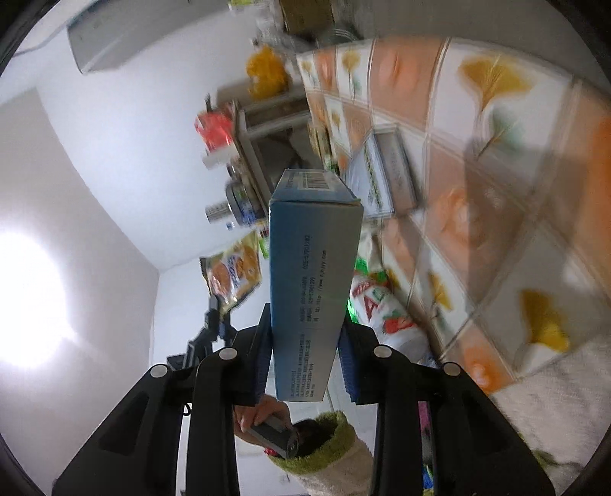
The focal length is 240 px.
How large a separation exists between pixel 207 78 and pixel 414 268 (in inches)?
88.49

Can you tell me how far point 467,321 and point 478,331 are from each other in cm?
1.6

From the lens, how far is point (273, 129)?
2.896 ft

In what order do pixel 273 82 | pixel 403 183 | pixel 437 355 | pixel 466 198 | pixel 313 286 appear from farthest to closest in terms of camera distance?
pixel 273 82 > pixel 437 355 > pixel 403 183 > pixel 466 198 > pixel 313 286

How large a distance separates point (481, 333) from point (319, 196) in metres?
0.153

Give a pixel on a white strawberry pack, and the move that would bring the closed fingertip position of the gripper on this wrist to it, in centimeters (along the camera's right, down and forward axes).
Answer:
[385,316], offset (10.5, 4.6, 15.0)

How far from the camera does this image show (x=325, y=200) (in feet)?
0.231

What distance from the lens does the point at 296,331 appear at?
0.309 feet

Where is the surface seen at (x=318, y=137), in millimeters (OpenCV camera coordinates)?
(32, -232, 434)

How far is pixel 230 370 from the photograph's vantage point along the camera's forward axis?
0.070 meters

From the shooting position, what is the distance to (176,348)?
211.6cm

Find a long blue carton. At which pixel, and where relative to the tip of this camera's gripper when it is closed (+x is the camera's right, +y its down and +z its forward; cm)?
(311,274), offset (0.2, -2.9, -4.8)

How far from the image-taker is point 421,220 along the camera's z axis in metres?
0.184

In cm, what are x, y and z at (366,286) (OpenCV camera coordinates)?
(9.6, 5.1, 34.0)

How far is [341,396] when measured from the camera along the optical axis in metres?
1.752

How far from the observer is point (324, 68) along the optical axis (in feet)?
0.855

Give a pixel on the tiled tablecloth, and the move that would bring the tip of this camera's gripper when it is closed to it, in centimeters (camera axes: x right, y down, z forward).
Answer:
(496, 213), offset (10.0, -5.7, -3.9)

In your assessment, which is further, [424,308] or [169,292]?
[169,292]

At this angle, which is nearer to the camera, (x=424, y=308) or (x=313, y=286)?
(x=313, y=286)

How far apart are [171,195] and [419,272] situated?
2.674 m
